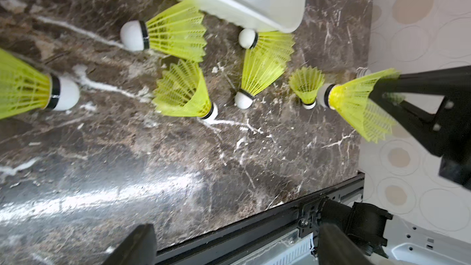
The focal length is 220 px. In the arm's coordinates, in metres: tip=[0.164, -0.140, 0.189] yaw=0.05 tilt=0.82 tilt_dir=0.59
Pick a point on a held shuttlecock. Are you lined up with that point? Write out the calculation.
Held shuttlecock: at (350, 103)
Where the gripper would land if it went straight down: (116, 149)
Gap right in the picture ≈ 0.171 m
Gap up in the picture ≈ 0.044 m
Picture right, in the arm's axes = (cos(yaw), sin(yaw)) = (cos(0.05), sin(0.05)) = (0.999, 0.050)
Picture up, in the arm's axes = (-sin(yaw), cos(yaw)) = (-0.050, 0.999)
Move = gap right × picture right + gap up × picture up = 0.171 × (0.999, 0.050) + 0.044 × (-0.050, 0.999) = (0.169, 0.053) m
Target = tip + move = (0.164, -0.140) + (0.169, 0.053) = (0.333, -0.087) m
Length of the move = √(0.169² + 0.053²) = 0.177 m
Lined up (within 0.02 m)? 0.177 ≥ 0.02, so no
